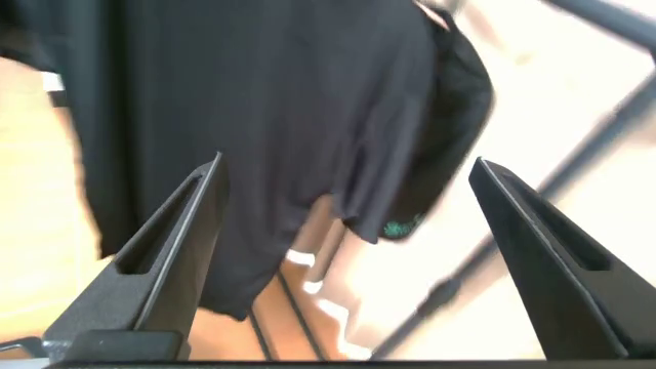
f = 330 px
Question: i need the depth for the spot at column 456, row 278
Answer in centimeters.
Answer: 44.8

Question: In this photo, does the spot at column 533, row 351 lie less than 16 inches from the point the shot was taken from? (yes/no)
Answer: no

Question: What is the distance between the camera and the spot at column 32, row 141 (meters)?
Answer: 1.361

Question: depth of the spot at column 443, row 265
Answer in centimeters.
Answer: 74.6

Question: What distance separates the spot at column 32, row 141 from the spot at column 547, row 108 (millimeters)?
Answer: 1789

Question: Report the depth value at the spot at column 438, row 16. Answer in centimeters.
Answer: 47.4

